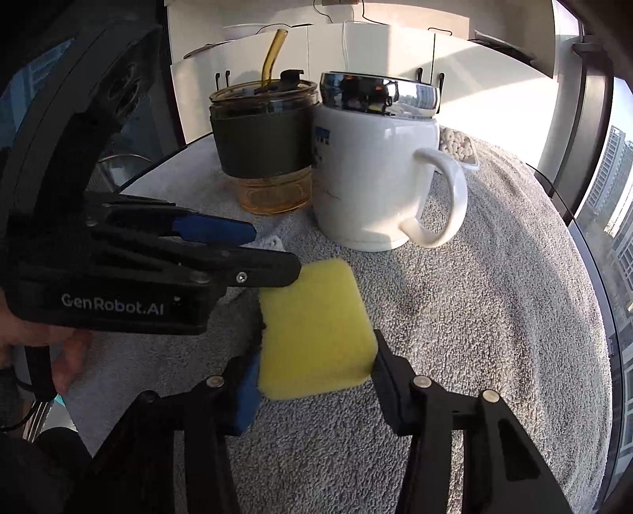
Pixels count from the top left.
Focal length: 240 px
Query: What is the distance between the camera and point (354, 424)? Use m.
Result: about 0.10 metres
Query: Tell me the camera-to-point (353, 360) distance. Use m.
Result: about 0.09 metres
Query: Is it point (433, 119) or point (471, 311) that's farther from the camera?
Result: point (471, 311)
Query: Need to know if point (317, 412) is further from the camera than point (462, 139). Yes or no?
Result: no
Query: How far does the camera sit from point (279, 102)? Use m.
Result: about 0.13 metres
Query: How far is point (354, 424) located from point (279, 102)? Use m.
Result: about 0.19 metres
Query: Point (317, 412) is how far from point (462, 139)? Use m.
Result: about 0.37 metres
